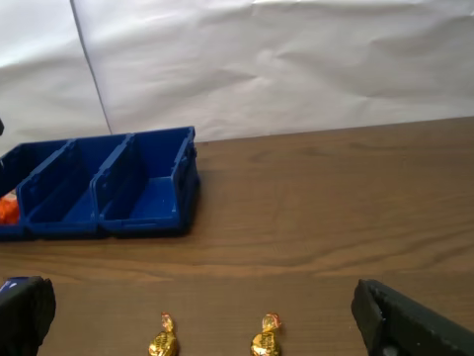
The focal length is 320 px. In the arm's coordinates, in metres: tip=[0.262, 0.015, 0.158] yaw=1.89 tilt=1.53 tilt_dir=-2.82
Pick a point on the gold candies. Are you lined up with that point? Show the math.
Gold candies: at (164, 339)
Where the gripper would land, going straight down: below the image
Offset right in the image ~ -0.061 m
Offset up in the image ~ 0.089 m
Image right, in the arm's axes = (cos(yaw), sin(yaw)) = (cos(1.89), sin(1.89)) = (-0.314, 0.949)
Image up, in the arm's axes = (-sin(yaw), cos(yaw)) = (-0.949, -0.314)
Move = offset right * image right + offset up * image up = -0.061 * (-0.314, 0.949) + 0.089 * (-0.949, -0.314) = (-0.065, -0.086) m
Target = tip + move = (0.262, 0.015) + (-0.065, -0.086) = (0.197, -0.071) m
Distance to move = sqrt((-0.065)**2 + (-0.086)**2) = 0.108 m
Lined up (within 0.02 m)? 0.108 >= 0.02, so no
